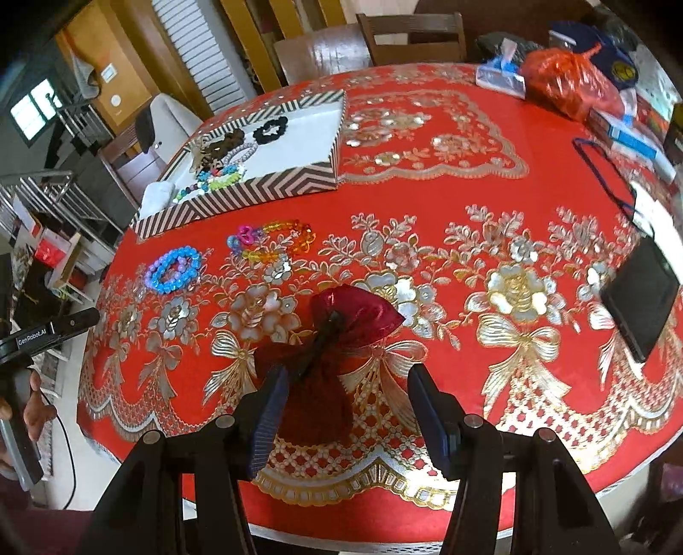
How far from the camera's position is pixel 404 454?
0.451 feet

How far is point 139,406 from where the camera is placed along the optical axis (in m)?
0.19

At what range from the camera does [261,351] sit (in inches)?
7.25

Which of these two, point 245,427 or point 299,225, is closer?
point 245,427

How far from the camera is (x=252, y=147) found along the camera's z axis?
32.9cm

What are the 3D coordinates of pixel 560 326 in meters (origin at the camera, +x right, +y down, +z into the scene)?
(0.157, 0.017, 0.143)

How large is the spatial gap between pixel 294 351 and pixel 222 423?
0.10 m

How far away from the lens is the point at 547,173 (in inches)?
8.09

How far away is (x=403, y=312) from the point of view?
178 millimetres

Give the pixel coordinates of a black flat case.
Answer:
(640, 303)

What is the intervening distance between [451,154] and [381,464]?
30.0 cm

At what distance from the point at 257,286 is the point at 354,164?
17.0cm

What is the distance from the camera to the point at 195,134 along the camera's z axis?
0.52 meters

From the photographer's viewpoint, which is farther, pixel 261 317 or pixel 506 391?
pixel 261 317

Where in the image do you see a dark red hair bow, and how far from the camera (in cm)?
(337, 337), 16.5 cm

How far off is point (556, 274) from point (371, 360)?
0.537ft

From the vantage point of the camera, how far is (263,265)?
0.23 m

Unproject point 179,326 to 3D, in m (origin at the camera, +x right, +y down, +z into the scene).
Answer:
(-0.160, 0.023, 0.221)

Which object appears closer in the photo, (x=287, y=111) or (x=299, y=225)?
(x=299, y=225)
